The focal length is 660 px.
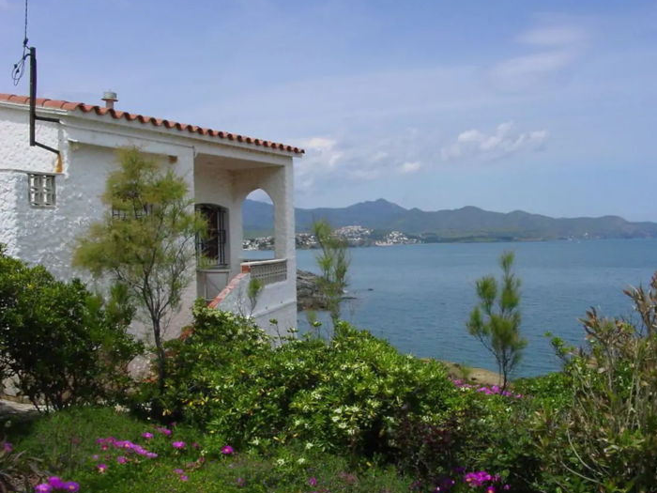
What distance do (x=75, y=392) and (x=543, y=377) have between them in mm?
5923

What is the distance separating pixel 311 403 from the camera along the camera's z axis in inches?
280

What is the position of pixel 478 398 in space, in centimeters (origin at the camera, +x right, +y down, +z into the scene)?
(159, 162, 703)

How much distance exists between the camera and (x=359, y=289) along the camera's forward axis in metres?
60.0

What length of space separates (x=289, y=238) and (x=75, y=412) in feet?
28.0

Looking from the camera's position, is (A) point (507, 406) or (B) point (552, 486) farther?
(A) point (507, 406)

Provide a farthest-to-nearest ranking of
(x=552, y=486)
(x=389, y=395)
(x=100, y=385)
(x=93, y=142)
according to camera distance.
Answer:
(x=93, y=142), (x=100, y=385), (x=389, y=395), (x=552, y=486)

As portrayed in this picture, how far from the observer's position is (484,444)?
19.6 ft

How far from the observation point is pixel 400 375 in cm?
694

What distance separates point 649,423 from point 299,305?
37.9 meters

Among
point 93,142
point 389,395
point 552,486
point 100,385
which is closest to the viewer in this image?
point 552,486

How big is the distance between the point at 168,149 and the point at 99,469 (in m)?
6.84

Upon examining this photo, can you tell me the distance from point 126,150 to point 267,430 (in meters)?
4.21

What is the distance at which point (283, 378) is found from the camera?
7.66 meters

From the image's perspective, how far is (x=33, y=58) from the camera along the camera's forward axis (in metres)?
9.59

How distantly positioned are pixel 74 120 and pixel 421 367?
6.25 m

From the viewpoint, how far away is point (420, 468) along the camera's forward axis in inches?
247

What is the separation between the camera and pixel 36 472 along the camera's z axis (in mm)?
5798

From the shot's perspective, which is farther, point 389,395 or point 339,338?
point 339,338

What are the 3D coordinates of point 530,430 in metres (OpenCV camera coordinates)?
(1.73, 1.58, 5.67)

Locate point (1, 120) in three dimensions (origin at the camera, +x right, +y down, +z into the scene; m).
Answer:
(-5.03, -1.93, 10.25)

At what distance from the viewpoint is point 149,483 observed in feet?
19.7
